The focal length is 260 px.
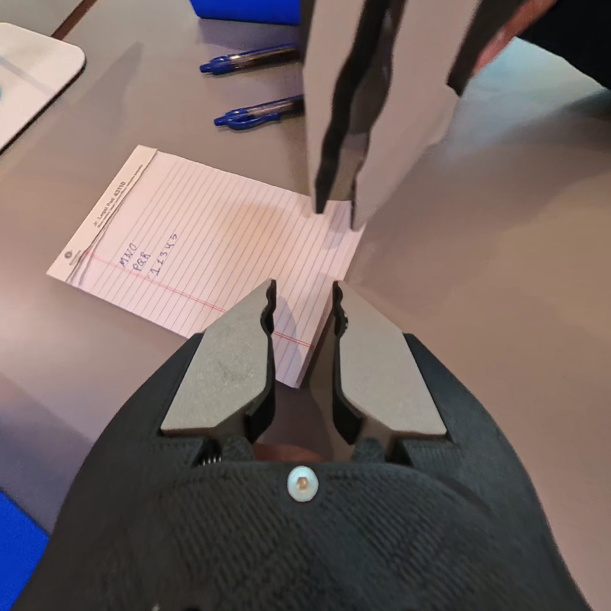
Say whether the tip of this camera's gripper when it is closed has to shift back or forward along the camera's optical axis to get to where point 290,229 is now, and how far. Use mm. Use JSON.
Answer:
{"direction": "forward", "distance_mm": 33}

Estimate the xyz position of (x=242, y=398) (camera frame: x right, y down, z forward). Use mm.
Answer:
(-17, 25, 70)

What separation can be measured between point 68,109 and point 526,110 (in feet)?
1.317

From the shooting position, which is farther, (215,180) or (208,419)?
(215,180)

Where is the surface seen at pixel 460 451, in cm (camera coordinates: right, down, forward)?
(3.6, 3.3, 5.9)

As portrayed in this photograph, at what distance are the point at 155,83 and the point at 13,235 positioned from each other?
0.607ft

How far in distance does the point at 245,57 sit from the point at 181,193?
144 millimetres

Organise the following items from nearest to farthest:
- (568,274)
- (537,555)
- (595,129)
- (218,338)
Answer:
1. (537,555)
2. (218,338)
3. (568,274)
4. (595,129)

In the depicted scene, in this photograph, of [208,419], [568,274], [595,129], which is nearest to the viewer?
[208,419]

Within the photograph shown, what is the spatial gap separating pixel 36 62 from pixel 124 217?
0.234 m

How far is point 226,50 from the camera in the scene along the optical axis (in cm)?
24.9

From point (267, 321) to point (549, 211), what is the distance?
20.3cm

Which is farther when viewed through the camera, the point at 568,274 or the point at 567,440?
the point at 568,274

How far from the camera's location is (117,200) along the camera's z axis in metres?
0.208

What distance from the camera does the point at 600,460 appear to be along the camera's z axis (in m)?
0.132

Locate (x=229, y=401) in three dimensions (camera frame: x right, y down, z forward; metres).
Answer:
(-0.021, 0.026, 0.070)

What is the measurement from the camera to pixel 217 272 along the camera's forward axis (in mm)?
182

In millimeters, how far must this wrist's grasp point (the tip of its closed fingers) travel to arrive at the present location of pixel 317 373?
57

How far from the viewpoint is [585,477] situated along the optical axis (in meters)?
0.130

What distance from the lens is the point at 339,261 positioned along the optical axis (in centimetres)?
17.6

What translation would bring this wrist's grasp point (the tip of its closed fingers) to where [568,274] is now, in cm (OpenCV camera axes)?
(16.4, -0.5, 0.7)

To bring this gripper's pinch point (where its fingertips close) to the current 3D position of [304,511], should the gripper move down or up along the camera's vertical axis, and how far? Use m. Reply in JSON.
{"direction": "down", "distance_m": 0.052}

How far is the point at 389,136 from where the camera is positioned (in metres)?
0.104

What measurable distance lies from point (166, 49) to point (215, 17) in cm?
6.1

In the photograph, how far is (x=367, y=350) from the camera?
8.6 cm

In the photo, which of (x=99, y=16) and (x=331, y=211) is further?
(x=99, y=16)

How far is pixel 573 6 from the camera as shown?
141 millimetres
